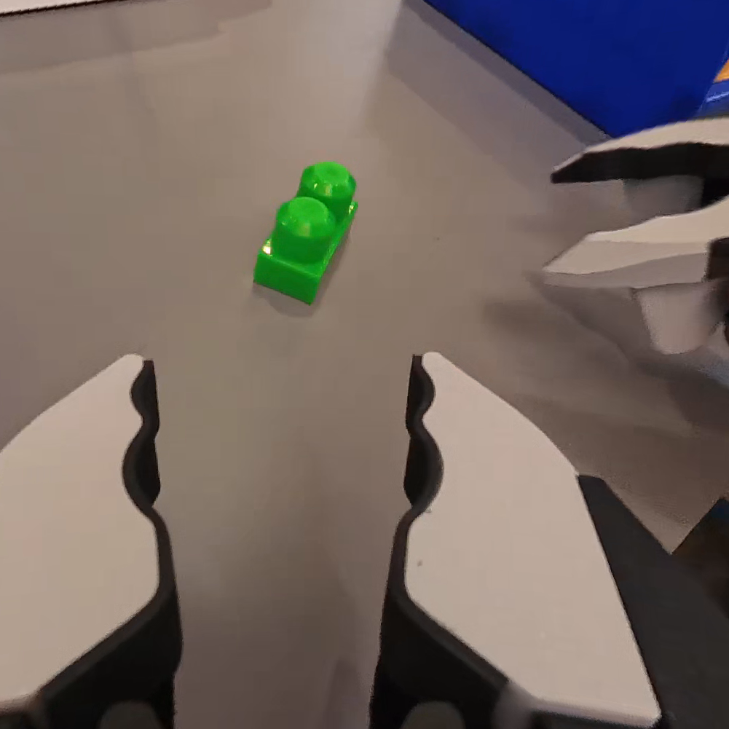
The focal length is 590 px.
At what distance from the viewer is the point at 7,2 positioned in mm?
377

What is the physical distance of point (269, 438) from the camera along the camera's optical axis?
233mm

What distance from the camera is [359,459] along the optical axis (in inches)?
9.40

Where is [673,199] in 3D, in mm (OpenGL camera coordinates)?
(144, 77, -311)

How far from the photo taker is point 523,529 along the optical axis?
0.083 m

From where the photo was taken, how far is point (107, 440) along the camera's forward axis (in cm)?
9.2

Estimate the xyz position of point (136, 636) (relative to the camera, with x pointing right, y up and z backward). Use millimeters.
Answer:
(-27, -32, -62)

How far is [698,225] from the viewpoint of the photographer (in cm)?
23.5

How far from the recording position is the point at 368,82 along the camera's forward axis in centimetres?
43.4

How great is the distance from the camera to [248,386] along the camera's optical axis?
24.6 cm

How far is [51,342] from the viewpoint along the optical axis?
0.762ft

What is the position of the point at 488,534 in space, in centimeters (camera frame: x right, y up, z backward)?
(1.6, -2.4, -8.2)
